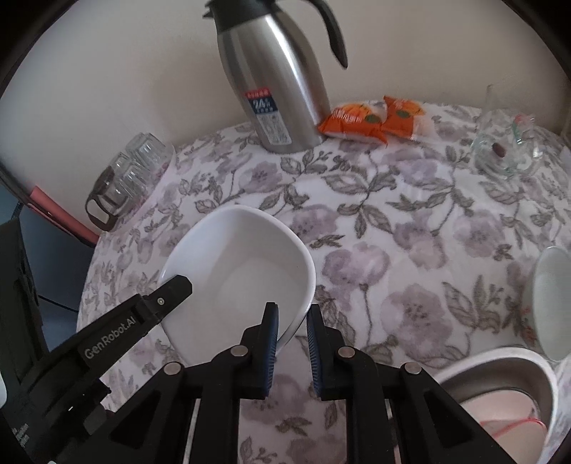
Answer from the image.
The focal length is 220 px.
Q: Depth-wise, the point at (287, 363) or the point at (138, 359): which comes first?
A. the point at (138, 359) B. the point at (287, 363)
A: B.
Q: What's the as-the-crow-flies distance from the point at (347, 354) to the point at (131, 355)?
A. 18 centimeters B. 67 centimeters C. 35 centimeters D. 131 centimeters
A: C.
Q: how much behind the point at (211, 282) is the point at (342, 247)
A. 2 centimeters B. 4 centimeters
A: B.
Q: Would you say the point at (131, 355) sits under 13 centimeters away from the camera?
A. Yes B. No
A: B.
